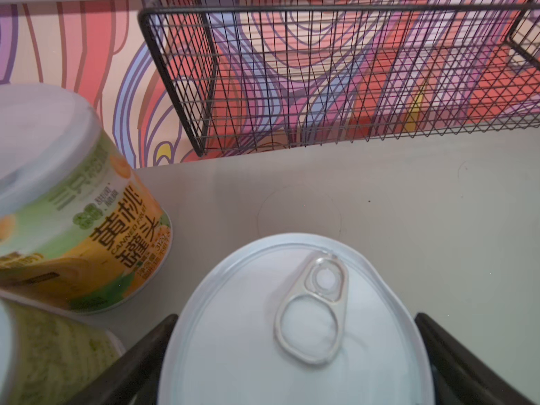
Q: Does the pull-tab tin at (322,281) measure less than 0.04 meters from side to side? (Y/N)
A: Y
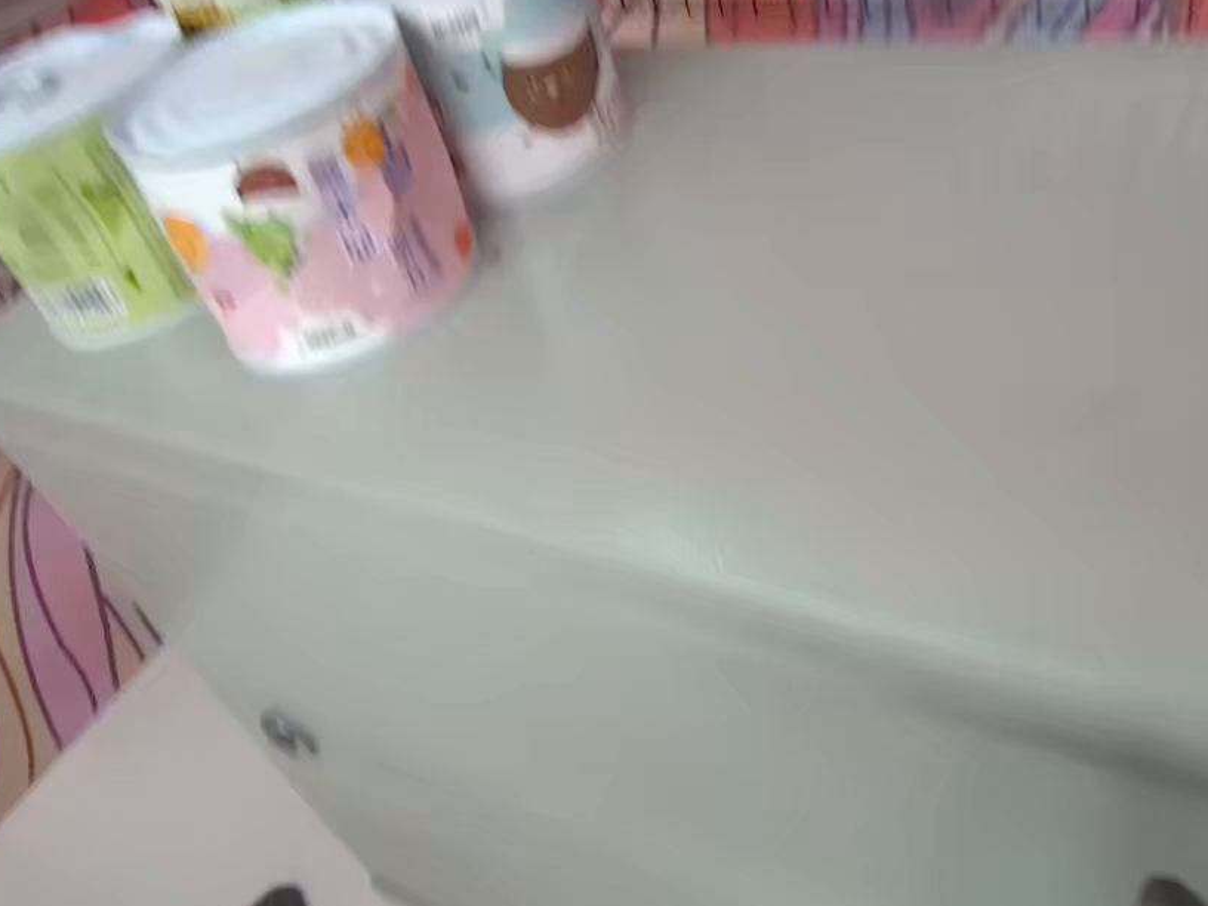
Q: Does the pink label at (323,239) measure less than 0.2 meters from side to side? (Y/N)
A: Y
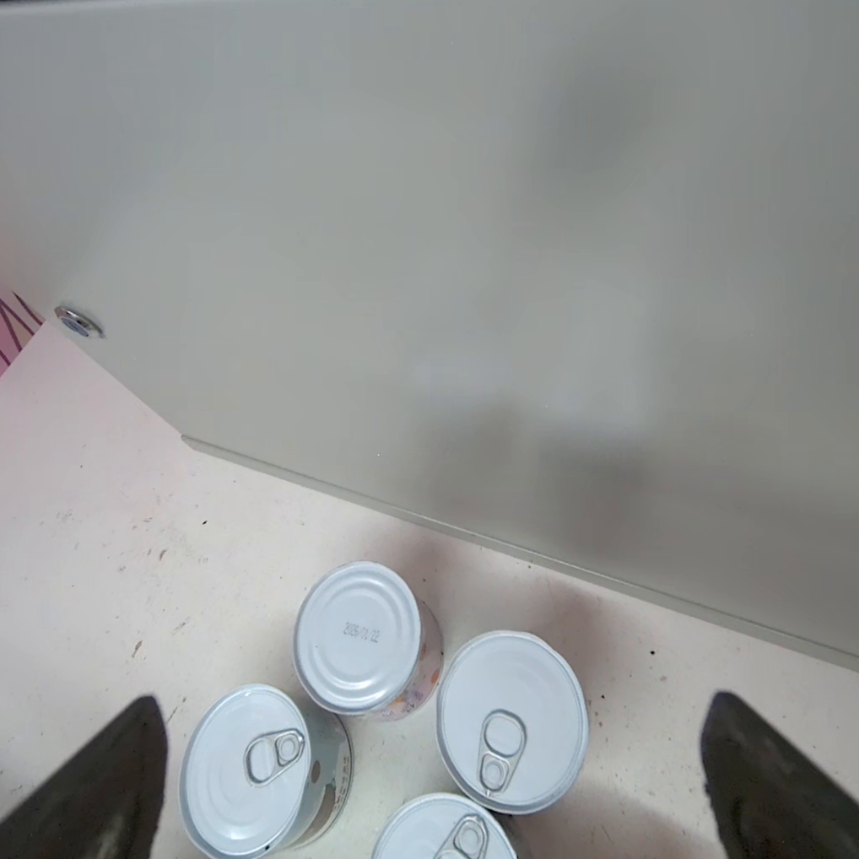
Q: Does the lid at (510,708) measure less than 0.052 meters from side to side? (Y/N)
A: N
